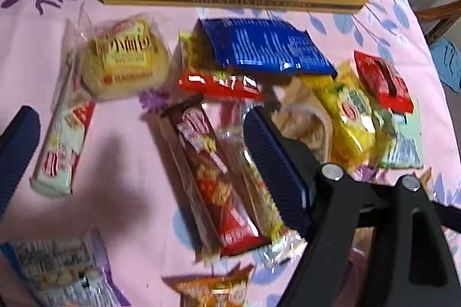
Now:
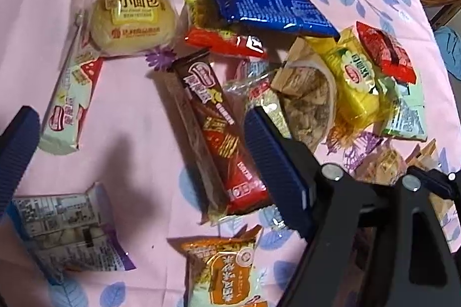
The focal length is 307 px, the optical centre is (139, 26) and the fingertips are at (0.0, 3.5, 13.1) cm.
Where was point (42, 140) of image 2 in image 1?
[36, 184]
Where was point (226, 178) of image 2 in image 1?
[219, 223]
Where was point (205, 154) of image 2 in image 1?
[199, 200]
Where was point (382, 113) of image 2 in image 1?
[377, 147]
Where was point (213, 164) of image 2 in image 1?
[207, 210]
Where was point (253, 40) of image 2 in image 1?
[248, 80]
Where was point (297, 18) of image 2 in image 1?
[294, 57]
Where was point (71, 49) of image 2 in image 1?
[63, 91]
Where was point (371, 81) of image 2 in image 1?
[368, 117]
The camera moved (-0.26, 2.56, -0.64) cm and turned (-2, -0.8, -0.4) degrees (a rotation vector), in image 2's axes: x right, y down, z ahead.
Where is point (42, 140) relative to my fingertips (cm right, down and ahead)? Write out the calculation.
Same point in image 1: (36, 184)
Lens distortion: too large to triangulate
Depth by eye ≈ 20.7 cm
Right of the camera ≈ -7.2 cm
Down from the camera ≈ 8.4 cm
From the fingertips = (right, down, depth) − fingertips = (-7.2, 8.4, 20.7) − (0.0, 3.5, 13.1) = (-7.2, 4.9, 7.6) cm
Between the fingers? no
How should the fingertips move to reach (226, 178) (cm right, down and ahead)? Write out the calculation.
Same point in image 1: (219, 223)
Lens distortion: too large to triangulate
Depth by eye ≈ 17.2 cm
Right of the camera ≈ 5.5 cm
Down from the camera ≈ 9.6 cm
From the fingertips = (right, down, depth) − fingertips = (5.5, 9.6, 17.2) − (0.0, 3.5, 13.1) = (5.5, 6.1, 4.1) cm
Between the fingers? no
